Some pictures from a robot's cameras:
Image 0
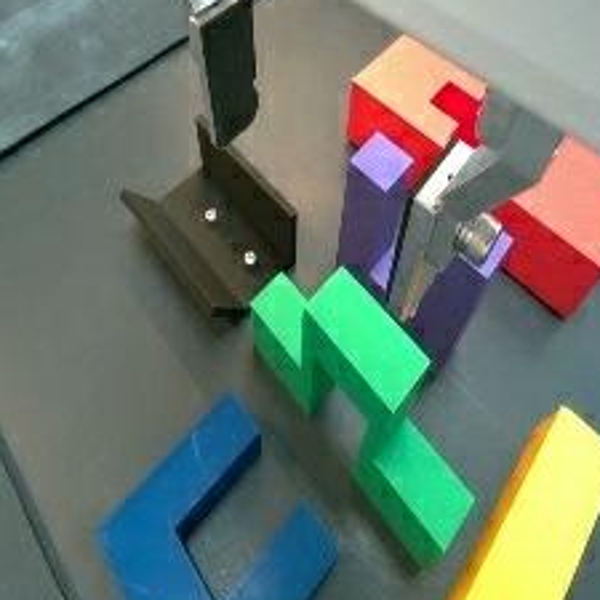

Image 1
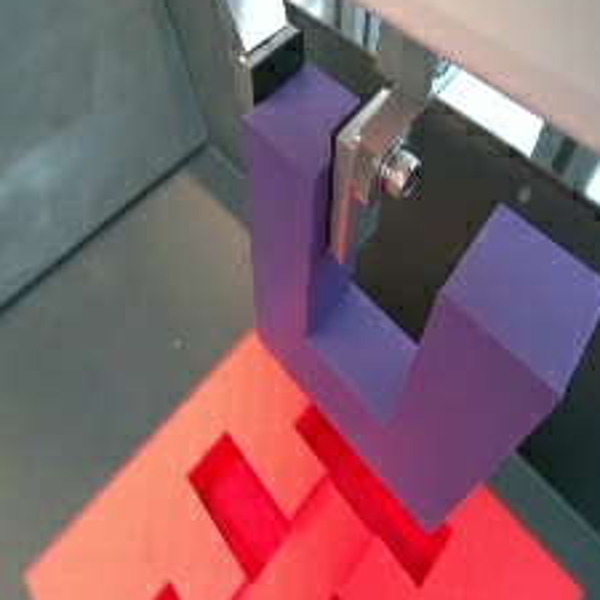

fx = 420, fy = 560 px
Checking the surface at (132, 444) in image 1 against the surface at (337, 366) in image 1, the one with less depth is the surface at (337, 366) in image 1.
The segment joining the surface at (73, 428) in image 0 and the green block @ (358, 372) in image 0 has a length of 210 millimetres.
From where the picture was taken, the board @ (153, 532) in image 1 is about 256 millimetres away.
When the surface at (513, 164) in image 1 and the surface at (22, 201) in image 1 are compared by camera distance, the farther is the surface at (22, 201) in image 1.
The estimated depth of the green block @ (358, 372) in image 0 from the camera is 204 millimetres.
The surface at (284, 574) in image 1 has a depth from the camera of 253 millimetres.
